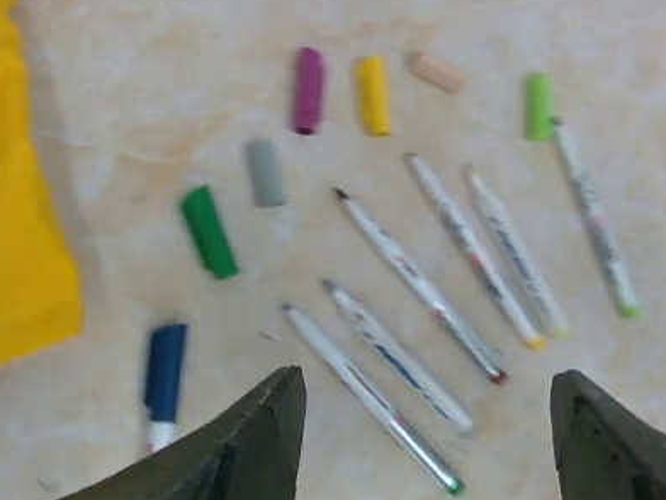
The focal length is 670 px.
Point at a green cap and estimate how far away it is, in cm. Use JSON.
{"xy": [201, 215], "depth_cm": 29.2}
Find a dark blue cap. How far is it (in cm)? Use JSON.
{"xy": [167, 339], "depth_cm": 27.8}
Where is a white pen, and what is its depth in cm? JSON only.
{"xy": [352, 376], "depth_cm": 31.8}
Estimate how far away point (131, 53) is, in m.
0.294
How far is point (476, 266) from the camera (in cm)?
36.9
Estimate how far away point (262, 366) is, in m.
0.307
